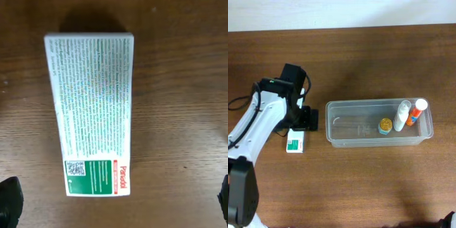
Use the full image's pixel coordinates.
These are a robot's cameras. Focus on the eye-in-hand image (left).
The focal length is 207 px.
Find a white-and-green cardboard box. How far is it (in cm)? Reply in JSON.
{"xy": [92, 114], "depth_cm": 13.6}
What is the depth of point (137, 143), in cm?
17.6
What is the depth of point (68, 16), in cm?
13.7
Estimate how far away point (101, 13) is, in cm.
13.6
